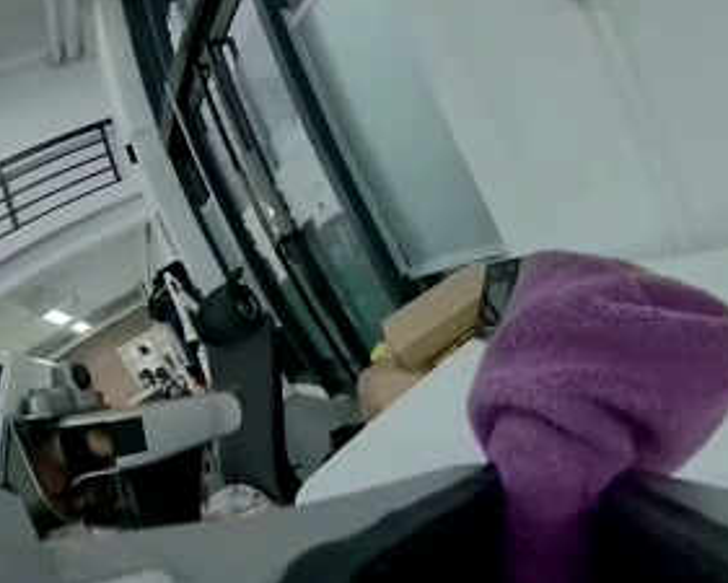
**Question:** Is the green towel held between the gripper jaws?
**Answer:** The towel between the jaws is purple, not green.

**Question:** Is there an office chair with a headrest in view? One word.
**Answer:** Yes

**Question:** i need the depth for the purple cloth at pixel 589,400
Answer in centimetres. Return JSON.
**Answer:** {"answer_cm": 8}

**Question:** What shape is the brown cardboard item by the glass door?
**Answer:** It's a rectangular box shape.

